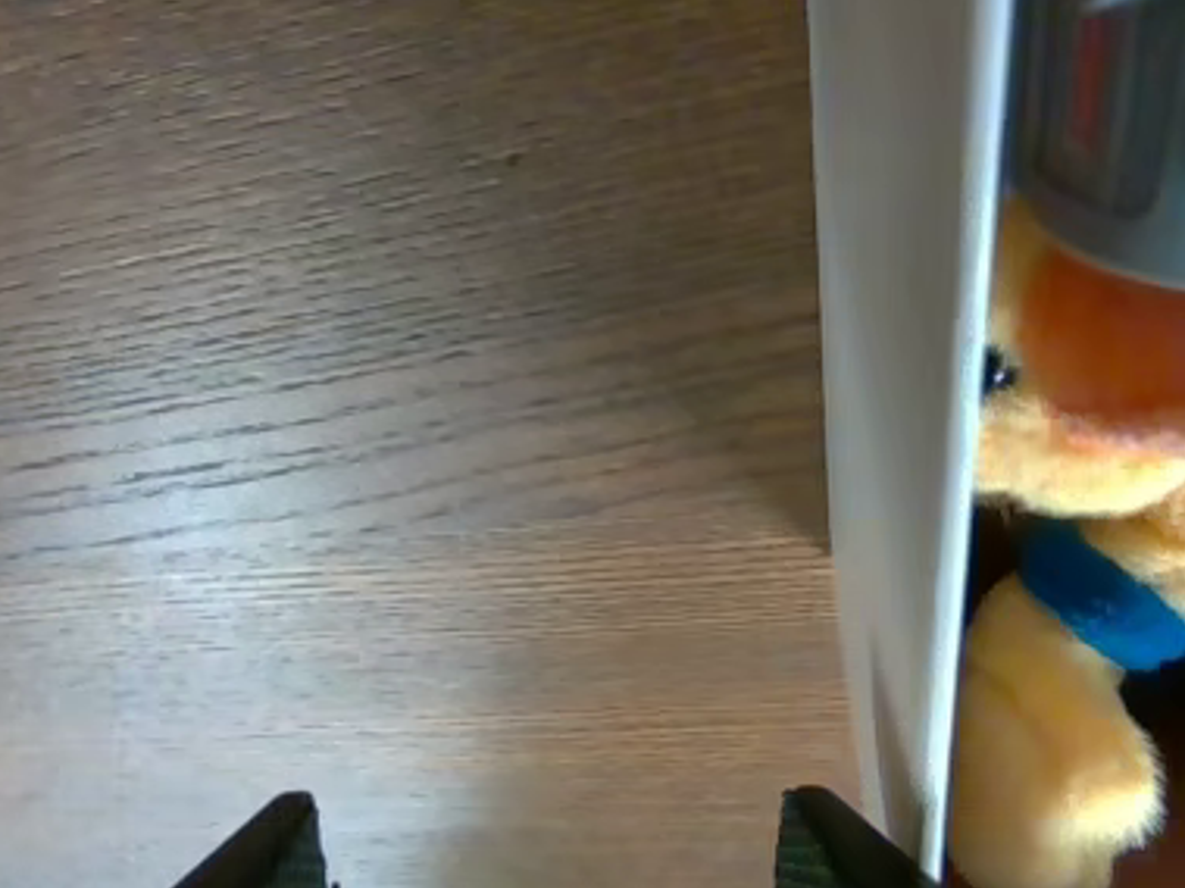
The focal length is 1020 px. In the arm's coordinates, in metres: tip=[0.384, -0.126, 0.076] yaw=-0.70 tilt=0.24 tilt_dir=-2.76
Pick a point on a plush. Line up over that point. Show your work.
Plush: at (1161, 404)
Where the gripper would land: (623, 356)
Error right in the image ≈ 0.050 m
Error up in the image ≈ 0.037 m (as if seen from straight overhead; perspective puts the point's pixel below the landing spot)
Image right, in the arm's axes = (cos(yaw), sin(yaw)) = (cos(-0.70), sin(-0.70)) = (0.765, -0.644)
Image up, in the arm's axes = (-sin(yaw), cos(yaw)) = (0.644, 0.765)
Move = error right × image right + error up × image up = 0.050 × (0.765, -0.644) + 0.037 × (0.644, 0.765) = (0.062, -0.004) m
Goal = tip + move = (0.384, -0.126) + (0.062, -0.004) = (0.446, -0.130) m
Length of the move = √(0.062² + (-0.004)²) = 0.062 m
Lined up already (within 0.02 m)? 0.062 ≥ 0.02, so no
